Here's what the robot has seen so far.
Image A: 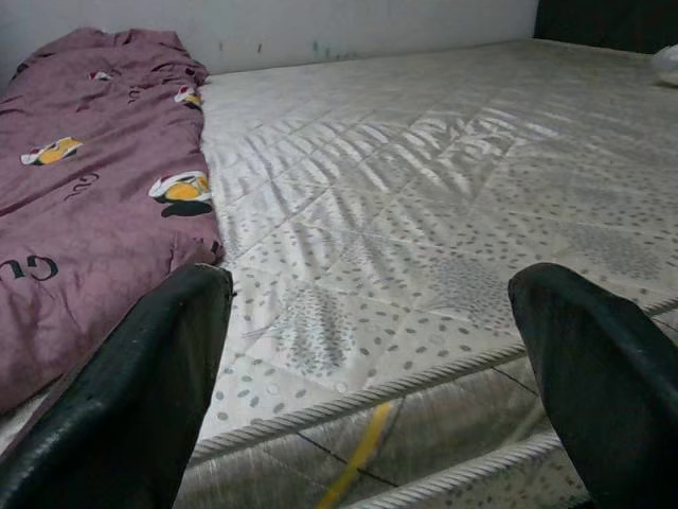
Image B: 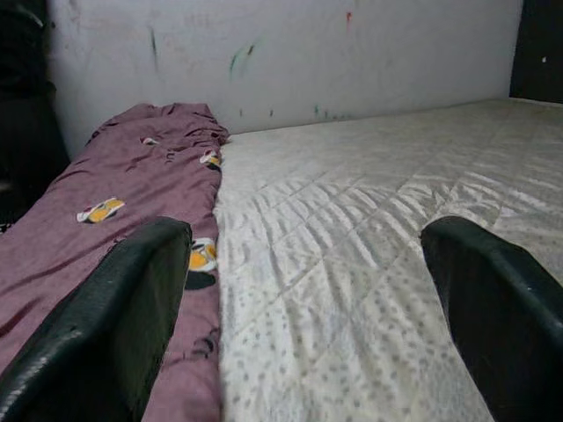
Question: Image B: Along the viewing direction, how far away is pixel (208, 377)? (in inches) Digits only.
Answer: 12.4

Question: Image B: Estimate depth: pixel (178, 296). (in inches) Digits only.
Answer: 3.7

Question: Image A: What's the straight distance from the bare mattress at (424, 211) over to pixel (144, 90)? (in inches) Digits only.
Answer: 32.1

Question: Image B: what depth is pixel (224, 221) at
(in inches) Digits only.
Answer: 26.6

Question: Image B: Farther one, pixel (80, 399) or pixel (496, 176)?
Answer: pixel (496, 176)

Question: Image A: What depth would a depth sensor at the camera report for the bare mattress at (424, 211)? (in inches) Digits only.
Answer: 19.9

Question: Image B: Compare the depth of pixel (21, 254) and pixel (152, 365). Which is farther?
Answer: pixel (21, 254)

